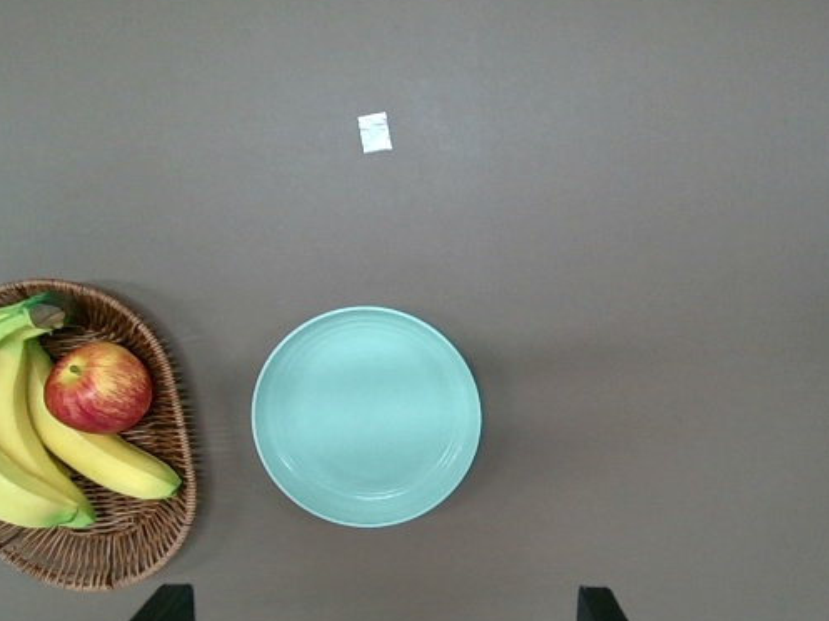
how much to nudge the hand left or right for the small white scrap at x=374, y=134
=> Around 3.5 centimetres to the left.
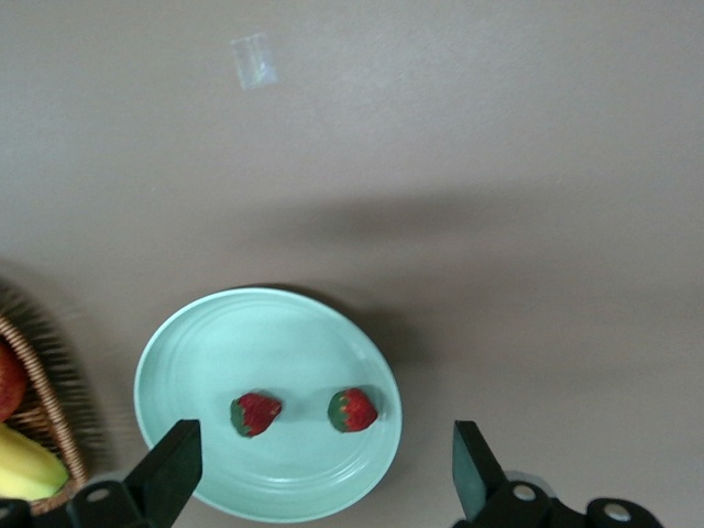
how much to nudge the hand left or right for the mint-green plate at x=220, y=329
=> Around 9.0 centimetres to the left.
